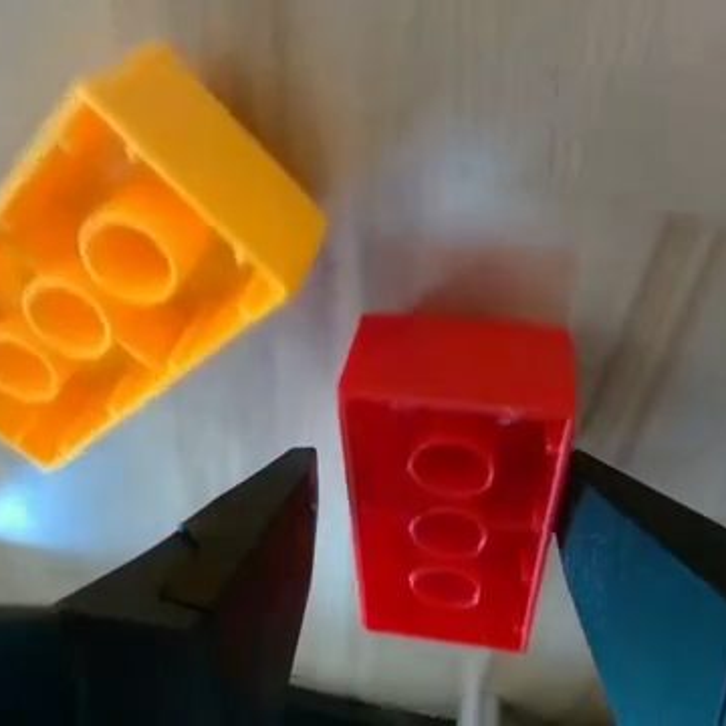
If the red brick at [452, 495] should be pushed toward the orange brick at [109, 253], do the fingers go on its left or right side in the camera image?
right
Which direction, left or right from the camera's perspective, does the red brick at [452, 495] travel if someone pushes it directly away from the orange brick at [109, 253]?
right
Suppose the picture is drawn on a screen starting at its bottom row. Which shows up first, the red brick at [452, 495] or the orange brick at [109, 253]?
the red brick
